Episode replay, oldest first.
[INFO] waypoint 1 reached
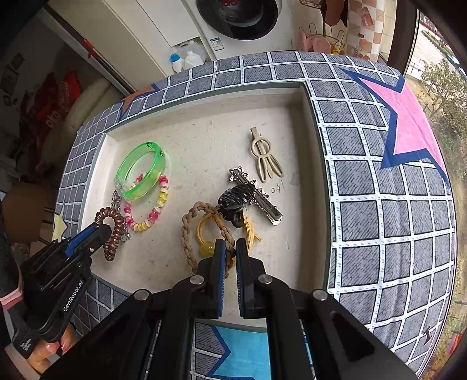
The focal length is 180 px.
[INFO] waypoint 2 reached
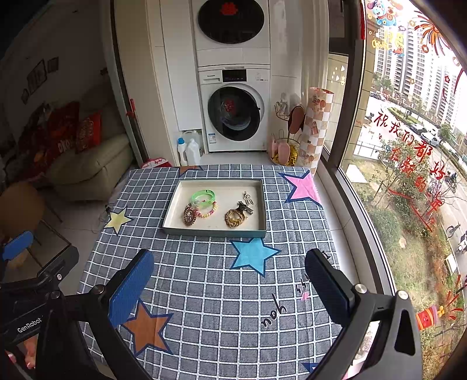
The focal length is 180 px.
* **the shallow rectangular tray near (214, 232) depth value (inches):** 18.5
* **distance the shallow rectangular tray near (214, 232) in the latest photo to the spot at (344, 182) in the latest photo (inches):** 45.2
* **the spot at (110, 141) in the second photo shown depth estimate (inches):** 46.0
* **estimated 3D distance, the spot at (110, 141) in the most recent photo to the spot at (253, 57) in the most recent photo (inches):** 52.0
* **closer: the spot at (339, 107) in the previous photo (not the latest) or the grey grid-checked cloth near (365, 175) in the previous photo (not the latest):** grey grid-checked cloth near (365, 175) in the previous photo (not the latest)
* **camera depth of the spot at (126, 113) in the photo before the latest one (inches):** 10.6
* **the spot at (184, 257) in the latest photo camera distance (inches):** 17.6
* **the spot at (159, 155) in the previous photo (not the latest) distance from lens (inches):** 7.1
